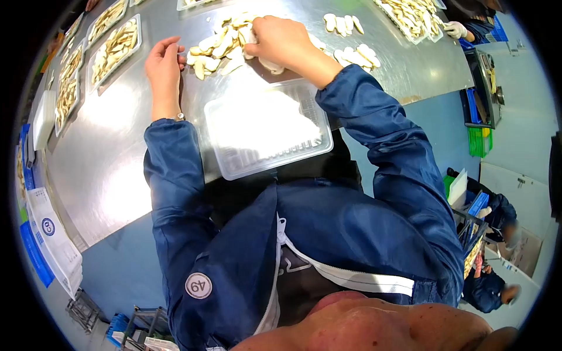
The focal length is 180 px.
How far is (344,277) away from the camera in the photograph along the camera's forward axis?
124 millimetres

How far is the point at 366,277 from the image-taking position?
118 millimetres

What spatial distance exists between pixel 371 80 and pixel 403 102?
0.225 m

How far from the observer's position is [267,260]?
0.162 m

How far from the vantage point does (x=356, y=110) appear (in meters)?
0.235

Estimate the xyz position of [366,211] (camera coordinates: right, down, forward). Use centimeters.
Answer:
(8.2, 3.8, 18.2)

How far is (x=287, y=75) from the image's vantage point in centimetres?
31.4

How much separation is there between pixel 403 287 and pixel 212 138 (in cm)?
34.3

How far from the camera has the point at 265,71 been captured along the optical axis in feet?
0.984

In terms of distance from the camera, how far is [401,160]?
21.6 centimetres

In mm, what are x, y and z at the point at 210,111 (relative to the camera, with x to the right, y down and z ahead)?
(-143, -115, 282)

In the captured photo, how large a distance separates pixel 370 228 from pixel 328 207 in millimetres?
54

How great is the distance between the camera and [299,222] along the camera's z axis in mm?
194

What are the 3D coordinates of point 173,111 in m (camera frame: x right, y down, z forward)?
(-0.198, -0.109, 0.241)

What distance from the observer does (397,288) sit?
4.26 inches
